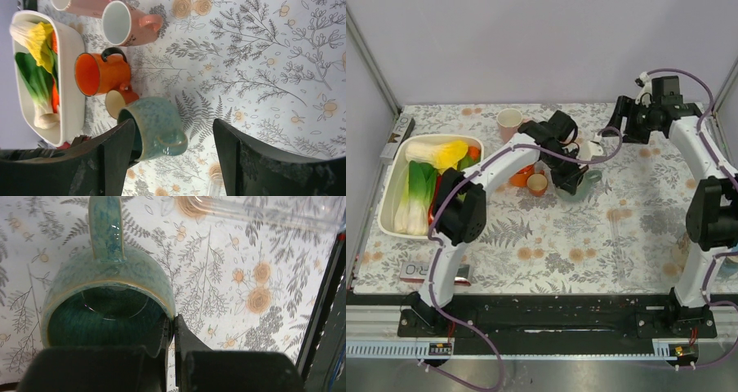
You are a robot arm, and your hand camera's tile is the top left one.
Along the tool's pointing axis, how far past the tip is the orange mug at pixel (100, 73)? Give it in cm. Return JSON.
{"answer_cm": 17}
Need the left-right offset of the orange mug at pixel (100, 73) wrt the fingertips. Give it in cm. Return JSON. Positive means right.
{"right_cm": -14}
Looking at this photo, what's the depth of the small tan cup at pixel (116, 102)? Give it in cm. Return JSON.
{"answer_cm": 37}
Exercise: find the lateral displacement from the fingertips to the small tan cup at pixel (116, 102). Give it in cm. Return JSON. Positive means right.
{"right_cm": -12}
